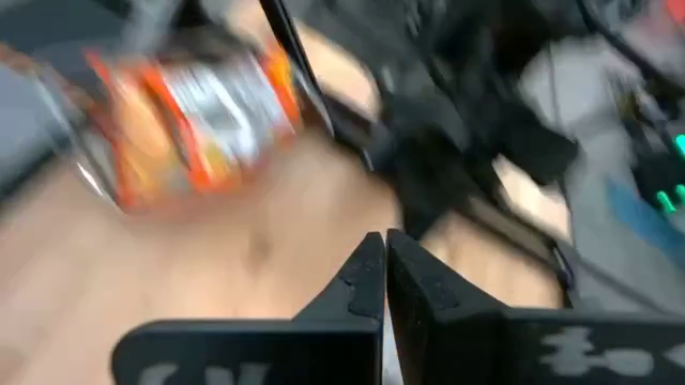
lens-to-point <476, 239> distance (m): 0.57
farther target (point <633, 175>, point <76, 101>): point <633, 175>
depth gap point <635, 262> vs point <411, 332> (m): 2.37
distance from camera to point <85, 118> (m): 0.35
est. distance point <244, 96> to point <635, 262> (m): 3.07
